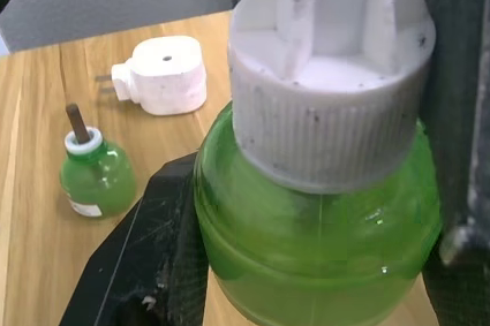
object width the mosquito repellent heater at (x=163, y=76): 0.074 metres
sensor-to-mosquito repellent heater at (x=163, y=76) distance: 0.352 metres
